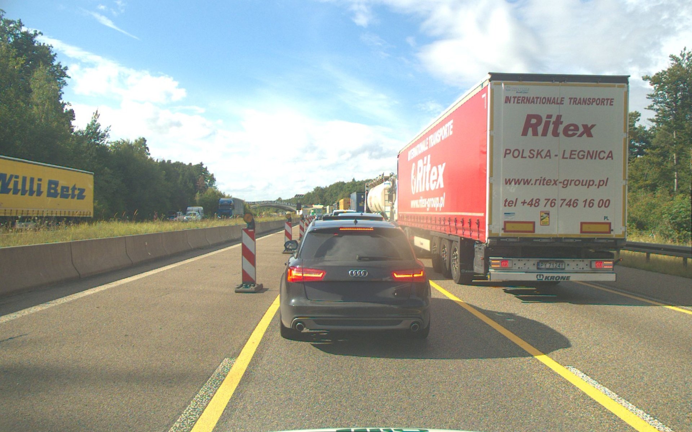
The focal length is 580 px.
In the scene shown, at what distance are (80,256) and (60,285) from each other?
5.12ft

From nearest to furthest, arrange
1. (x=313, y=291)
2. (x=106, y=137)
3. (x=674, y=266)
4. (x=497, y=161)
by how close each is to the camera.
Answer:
(x=313, y=291), (x=497, y=161), (x=674, y=266), (x=106, y=137)

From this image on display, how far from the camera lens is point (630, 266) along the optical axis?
1794 centimetres

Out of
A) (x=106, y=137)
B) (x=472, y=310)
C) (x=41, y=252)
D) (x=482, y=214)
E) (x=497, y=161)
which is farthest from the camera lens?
(x=106, y=137)

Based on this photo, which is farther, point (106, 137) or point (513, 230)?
point (106, 137)

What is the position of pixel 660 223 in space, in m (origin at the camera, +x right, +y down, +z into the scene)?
(15.88, 0.53, 29.89)

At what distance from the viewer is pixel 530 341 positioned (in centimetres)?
717

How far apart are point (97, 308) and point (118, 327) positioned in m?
1.67

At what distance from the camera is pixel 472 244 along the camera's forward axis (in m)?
10.3

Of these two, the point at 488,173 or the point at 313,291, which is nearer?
the point at 313,291

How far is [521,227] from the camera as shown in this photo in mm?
10250

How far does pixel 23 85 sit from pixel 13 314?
4766 centimetres

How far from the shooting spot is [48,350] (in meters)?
6.46

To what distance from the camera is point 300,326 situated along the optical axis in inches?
254

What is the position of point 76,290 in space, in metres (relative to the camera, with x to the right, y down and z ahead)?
(-5.34, 1.45, 11.29)

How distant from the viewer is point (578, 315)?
9.14 metres

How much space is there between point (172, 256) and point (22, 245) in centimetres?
893

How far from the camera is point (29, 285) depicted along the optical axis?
11.1 m

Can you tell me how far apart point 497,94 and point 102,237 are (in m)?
11.2

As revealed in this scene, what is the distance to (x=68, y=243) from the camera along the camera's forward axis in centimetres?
1317

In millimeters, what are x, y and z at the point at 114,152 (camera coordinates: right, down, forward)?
(-31734, -7635, 77792)

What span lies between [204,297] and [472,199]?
5123 mm

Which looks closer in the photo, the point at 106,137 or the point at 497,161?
the point at 497,161
